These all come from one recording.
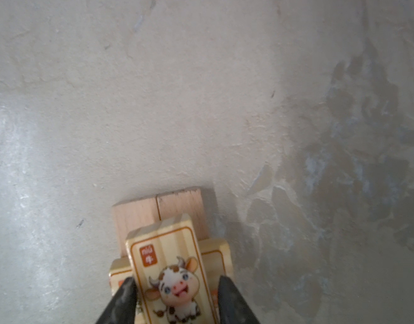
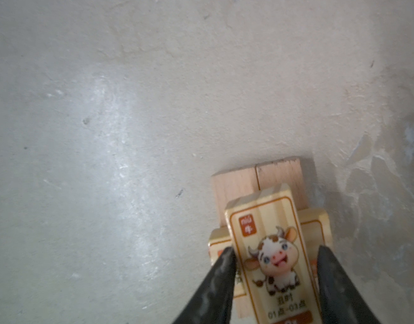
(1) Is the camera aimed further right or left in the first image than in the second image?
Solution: right
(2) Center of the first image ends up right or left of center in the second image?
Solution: right
